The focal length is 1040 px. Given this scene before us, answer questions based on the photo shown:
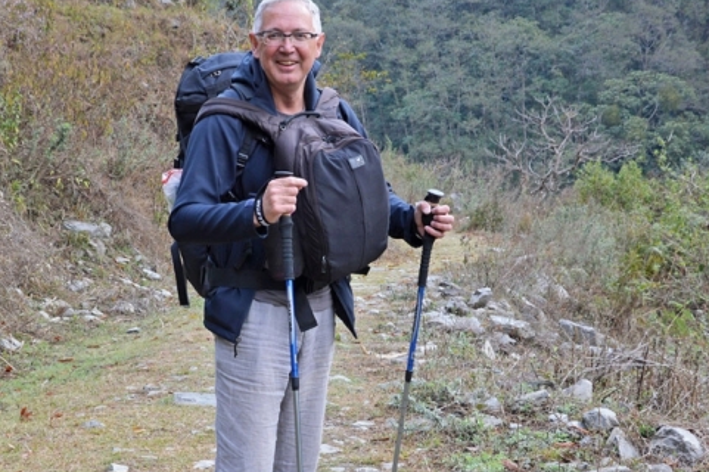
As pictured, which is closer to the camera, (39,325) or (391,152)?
(39,325)

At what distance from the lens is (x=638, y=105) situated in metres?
41.2

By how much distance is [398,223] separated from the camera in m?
3.62

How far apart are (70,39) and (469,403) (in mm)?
10486

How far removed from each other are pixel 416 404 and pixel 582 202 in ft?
37.1

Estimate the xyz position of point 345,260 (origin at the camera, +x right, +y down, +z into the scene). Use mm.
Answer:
(-27, 74, 3159)

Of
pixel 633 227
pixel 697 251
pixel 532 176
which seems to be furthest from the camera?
pixel 532 176

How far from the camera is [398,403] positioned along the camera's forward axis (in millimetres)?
6268

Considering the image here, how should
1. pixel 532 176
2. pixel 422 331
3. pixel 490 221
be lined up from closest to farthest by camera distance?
pixel 422 331
pixel 490 221
pixel 532 176

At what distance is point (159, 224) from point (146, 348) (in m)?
4.41

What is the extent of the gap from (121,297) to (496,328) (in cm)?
382

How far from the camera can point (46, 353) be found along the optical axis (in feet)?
26.3

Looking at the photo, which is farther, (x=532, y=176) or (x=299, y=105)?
(x=532, y=176)

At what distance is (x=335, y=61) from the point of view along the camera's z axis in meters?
23.7

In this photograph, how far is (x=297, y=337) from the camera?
10.7 feet

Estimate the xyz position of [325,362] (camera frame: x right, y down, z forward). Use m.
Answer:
(-0.10, 0.41, 3.39)

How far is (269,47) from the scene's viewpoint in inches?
125

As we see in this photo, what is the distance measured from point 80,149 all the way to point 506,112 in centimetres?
3480

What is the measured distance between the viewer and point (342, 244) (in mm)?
3140

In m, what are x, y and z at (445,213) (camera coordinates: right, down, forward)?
(0.31, -0.08, 3.53)

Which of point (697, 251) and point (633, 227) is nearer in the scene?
point (697, 251)

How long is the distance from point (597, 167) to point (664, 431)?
12859 millimetres

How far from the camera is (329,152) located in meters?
3.12
